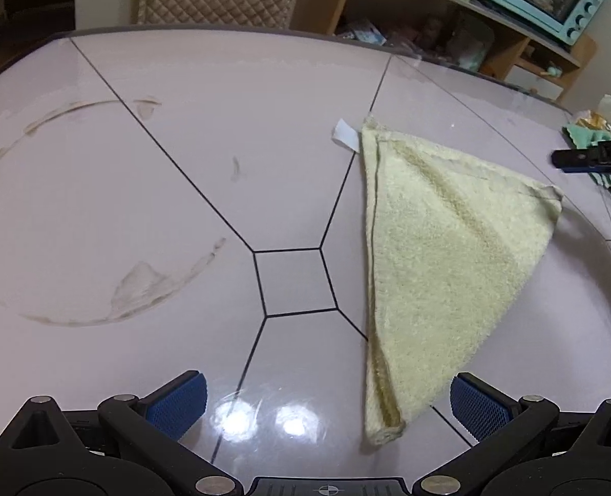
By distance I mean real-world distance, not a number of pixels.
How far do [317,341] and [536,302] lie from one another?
0.635ft

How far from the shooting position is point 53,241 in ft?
0.660

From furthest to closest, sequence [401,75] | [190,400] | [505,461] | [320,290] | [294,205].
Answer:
[401,75] > [294,205] > [320,290] > [190,400] > [505,461]

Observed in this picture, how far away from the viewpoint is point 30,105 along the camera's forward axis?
0.265 meters

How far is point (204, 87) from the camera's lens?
32.4cm

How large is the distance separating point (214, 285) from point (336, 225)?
9.5 centimetres

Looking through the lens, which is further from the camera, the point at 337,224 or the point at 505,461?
the point at 337,224

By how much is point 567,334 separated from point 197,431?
290mm

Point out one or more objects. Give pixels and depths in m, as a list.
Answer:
- towel [443,271]: 0.260 m

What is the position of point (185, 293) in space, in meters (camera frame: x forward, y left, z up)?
(0.206, 0.067, -0.024)

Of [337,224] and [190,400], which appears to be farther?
[337,224]

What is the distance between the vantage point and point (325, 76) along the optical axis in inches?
15.28

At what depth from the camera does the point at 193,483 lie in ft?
0.189

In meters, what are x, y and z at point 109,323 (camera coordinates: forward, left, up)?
(0.183, 0.106, -0.038)

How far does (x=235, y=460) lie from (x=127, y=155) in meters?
0.217

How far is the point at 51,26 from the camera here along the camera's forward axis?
1645mm

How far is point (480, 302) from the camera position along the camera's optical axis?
0.252 m

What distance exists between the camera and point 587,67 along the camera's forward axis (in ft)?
3.022
